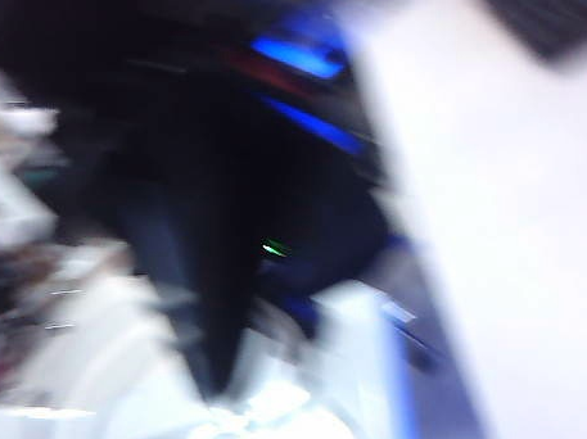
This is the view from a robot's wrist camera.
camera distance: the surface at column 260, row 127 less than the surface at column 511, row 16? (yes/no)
Yes.

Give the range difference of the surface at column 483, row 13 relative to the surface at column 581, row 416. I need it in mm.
545 mm.

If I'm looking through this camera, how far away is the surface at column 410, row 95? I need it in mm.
865 mm.

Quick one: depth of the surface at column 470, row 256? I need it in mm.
539 mm.

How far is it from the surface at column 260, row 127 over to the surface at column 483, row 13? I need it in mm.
863 mm.

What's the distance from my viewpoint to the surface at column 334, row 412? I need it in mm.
497 mm.

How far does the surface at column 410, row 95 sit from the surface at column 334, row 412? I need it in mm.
523 mm.

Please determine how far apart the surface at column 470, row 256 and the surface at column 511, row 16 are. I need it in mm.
450 mm.

